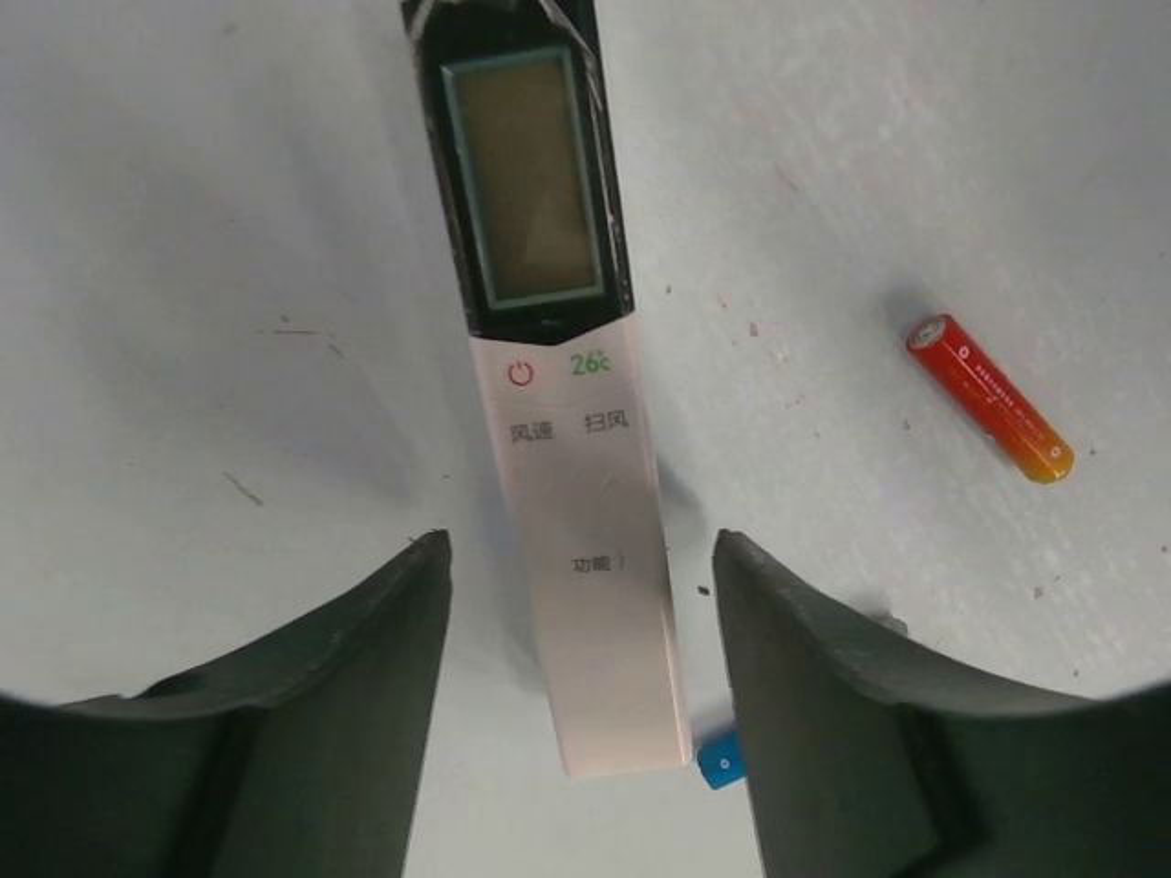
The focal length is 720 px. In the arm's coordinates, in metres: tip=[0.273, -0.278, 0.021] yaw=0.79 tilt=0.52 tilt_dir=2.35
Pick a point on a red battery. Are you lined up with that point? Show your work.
Red battery: pixel (941, 346)
Spot straight below the gripper: (583, 529)
Gap right in the image ≈ 0.070 m
Gap up in the image ≈ 0.037 m
Image right, in the arm's axes = (cos(yaw), sin(yaw)) = (cos(0.79), sin(0.79)) = (0.704, 0.710)
Image up, in the arm's axes = (-sin(yaw), cos(yaw)) = (-0.710, 0.704)
Move = gap right × image right + gap up × image up = 0.070 × (0.704, 0.710) + 0.037 × (-0.710, 0.704) = (0.023, 0.076) m
Goal = tip + move = (0.273, -0.278) + (0.023, 0.076) = (0.296, -0.202) m
Length of the move = √(0.023² + 0.076²) = 0.079 m
Lined up (within 0.02 m)? 0.079 ≥ 0.02, so no
